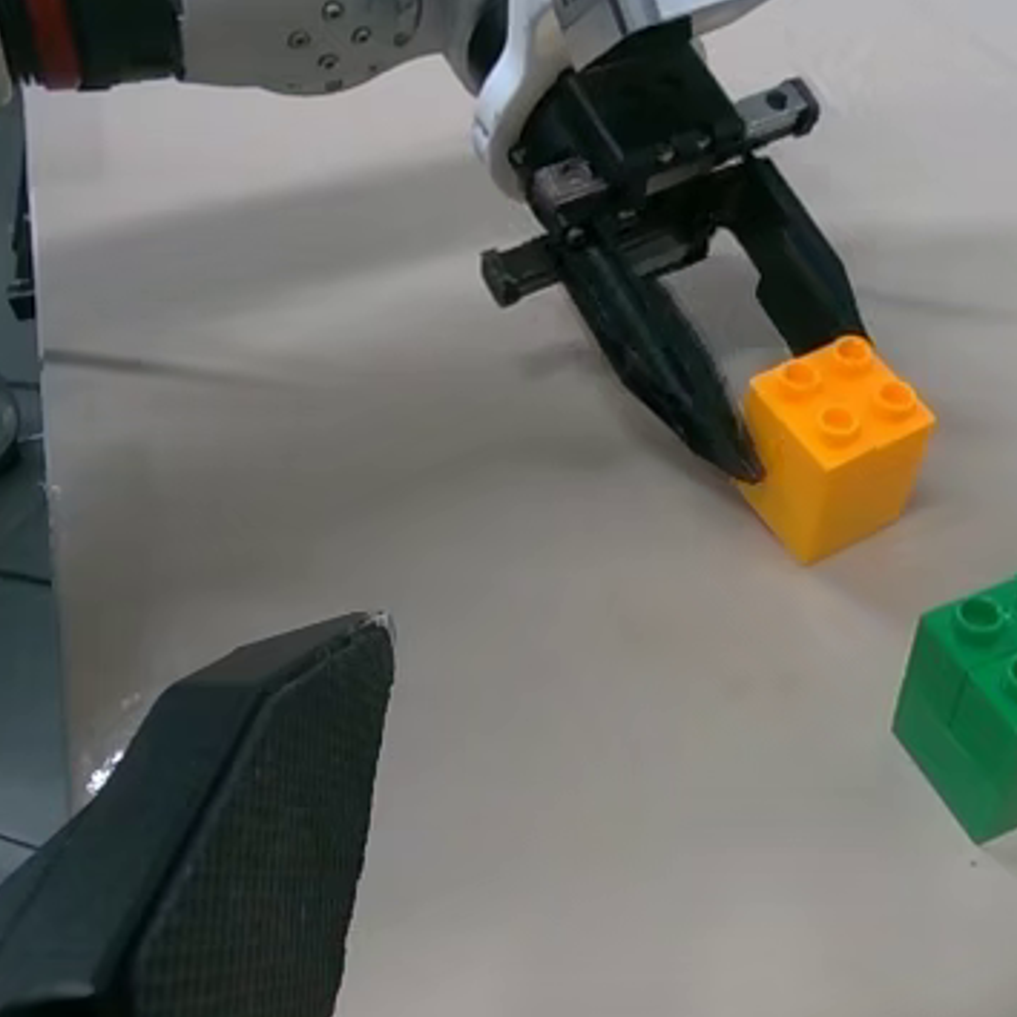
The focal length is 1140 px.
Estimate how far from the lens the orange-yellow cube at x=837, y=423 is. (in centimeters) 24.5 centimeters.
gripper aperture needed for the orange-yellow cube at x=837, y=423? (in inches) 1.8 inches.
